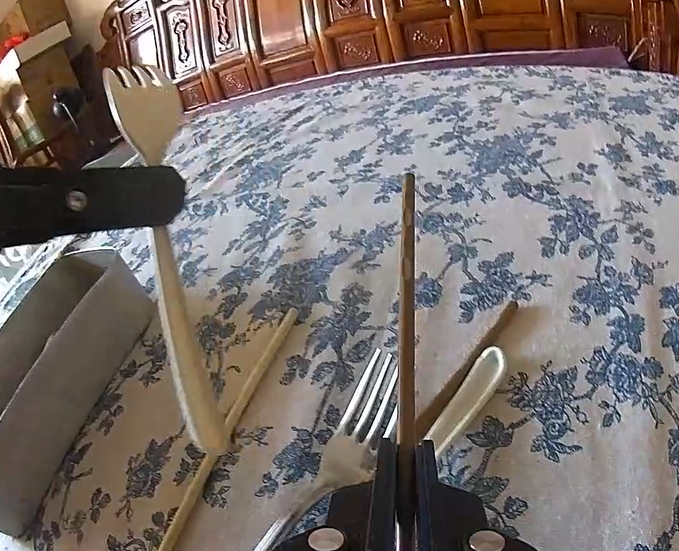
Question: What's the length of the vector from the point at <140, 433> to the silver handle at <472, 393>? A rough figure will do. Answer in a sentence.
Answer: They're about 181 mm apart.

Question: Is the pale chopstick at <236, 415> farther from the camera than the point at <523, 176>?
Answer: No

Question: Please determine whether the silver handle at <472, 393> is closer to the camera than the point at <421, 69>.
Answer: Yes

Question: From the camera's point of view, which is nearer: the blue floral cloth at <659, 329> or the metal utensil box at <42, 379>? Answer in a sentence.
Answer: It's the blue floral cloth.

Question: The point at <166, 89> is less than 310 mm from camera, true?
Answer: Yes

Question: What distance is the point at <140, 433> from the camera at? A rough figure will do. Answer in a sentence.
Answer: It's about 221 mm away.

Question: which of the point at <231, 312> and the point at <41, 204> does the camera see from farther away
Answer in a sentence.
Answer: My answer is the point at <231, 312>.

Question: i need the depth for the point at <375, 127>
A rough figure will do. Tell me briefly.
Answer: Around 449 mm.

